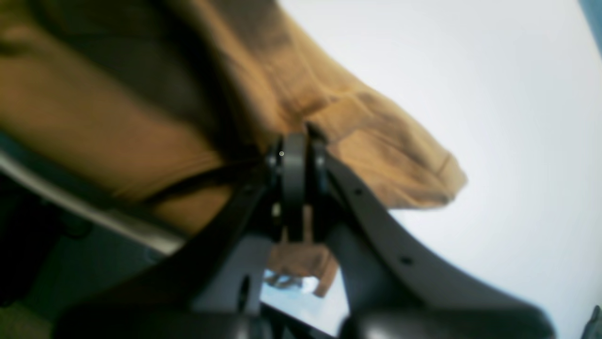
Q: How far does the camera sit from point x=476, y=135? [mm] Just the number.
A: 276
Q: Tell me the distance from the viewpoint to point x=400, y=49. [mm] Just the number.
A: 231
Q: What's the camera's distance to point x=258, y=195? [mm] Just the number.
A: 83
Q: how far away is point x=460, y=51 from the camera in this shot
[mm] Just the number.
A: 268
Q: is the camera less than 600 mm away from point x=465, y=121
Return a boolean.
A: true
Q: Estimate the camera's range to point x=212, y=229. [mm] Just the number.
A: 68
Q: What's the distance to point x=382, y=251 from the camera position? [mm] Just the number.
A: 59
